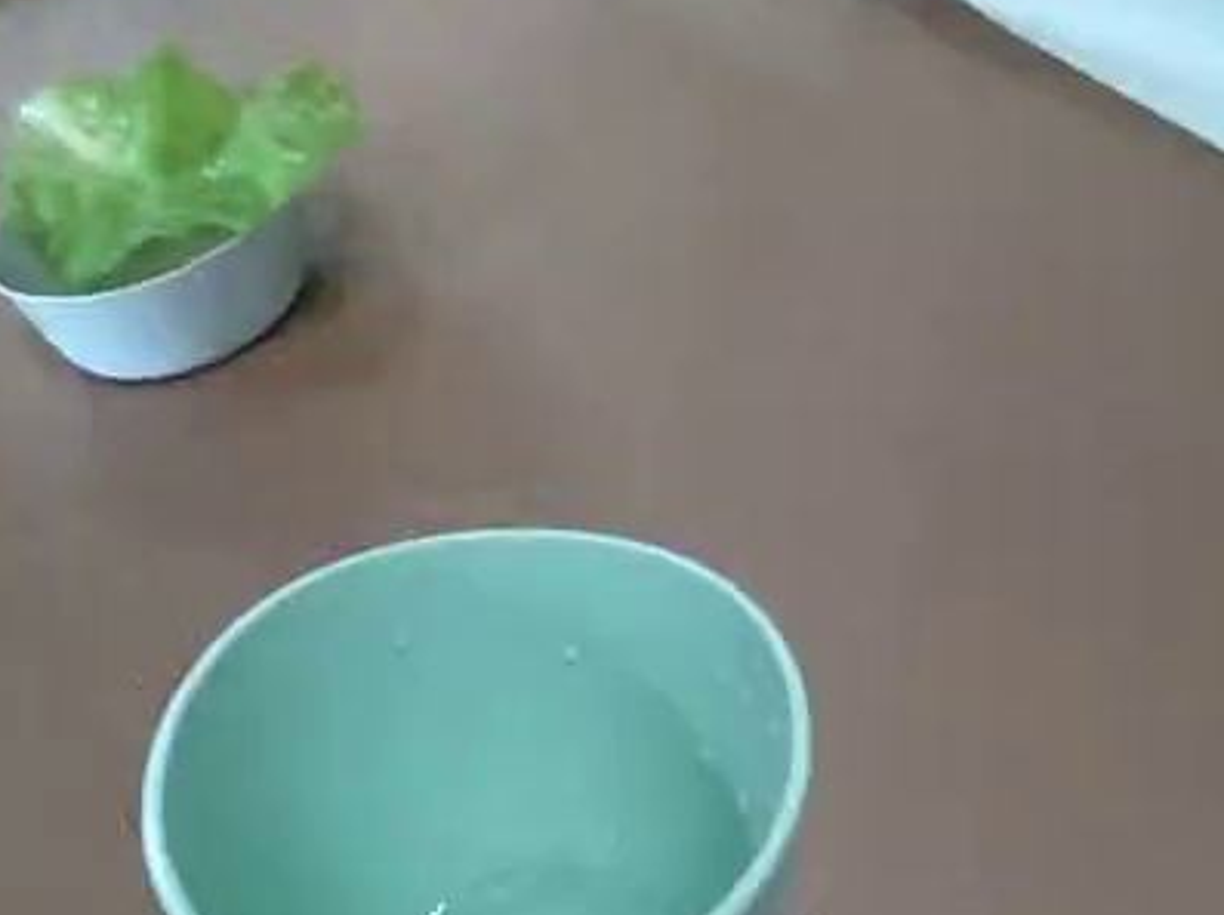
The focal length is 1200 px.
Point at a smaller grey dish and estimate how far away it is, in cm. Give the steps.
Position in the image: (161, 334)
Opposite edges: (17, 309), (303, 283)
Size in the image = √((303 − 17)² + (309 − 283)²) = 287 px
True size ≈ 9.9 cm
Depth = focal length × true size ÷ size in the image = 1200 × 9.9 ÷ 287 = 41.4 cm
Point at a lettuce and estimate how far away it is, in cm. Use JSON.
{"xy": [155, 158], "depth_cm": 44.1}
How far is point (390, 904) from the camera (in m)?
0.165
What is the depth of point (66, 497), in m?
0.401
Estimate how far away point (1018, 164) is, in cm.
44.2
